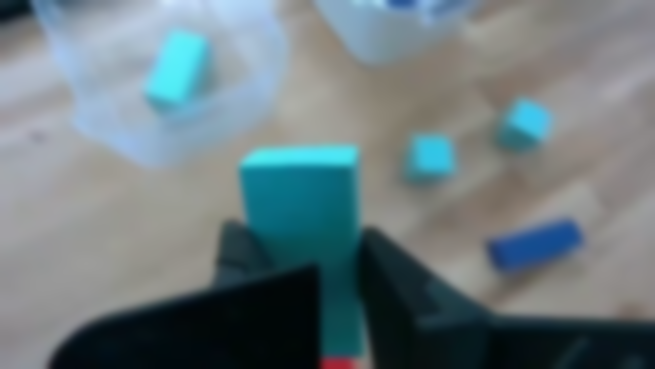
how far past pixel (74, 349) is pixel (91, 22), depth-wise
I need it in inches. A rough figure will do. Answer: 11 inches.
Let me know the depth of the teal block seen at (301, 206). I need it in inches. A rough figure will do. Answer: 4 inches.
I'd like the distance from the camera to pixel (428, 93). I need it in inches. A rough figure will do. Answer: 14 inches.
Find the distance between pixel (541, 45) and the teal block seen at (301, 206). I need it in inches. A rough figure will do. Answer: 16 inches.
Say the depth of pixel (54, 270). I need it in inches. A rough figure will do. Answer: 10 inches.
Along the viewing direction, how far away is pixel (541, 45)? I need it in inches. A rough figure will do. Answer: 15 inches.
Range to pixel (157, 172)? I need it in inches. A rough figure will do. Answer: 11 inches.
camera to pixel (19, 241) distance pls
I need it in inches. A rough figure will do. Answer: 10 inches.
